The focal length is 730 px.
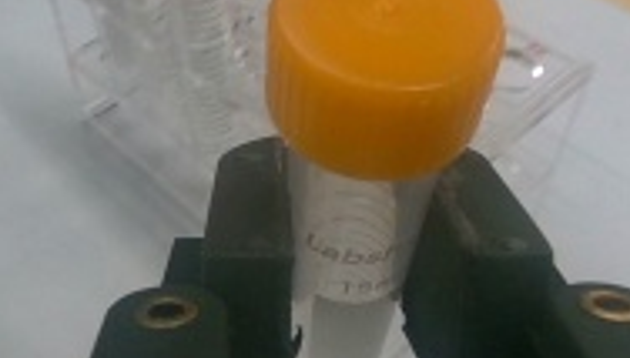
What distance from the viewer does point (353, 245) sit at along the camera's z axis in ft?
0.256

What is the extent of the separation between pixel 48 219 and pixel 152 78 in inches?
2.61

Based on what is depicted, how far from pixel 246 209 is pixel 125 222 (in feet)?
0.572

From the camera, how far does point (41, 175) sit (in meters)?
0.261

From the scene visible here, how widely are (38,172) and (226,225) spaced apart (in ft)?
0.667

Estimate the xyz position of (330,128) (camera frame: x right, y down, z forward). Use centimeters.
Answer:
(0.1, -0.4, 5.6)

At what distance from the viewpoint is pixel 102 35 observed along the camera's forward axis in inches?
9.35

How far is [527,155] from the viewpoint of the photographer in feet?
0.880

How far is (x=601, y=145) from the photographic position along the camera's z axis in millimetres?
281

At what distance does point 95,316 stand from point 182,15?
9.6cm

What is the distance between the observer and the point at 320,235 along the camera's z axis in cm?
7.8

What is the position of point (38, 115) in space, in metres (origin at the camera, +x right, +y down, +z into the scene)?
(-0.108, -0.025, 0.282)

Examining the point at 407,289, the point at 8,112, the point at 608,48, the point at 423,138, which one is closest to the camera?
the point at 423,138

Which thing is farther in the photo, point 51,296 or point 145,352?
point 51,296

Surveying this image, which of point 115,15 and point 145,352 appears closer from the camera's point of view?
point 145,352

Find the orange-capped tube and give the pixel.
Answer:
(356, 192)

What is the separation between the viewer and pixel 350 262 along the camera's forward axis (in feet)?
0.265

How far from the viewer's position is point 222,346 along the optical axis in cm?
6.7
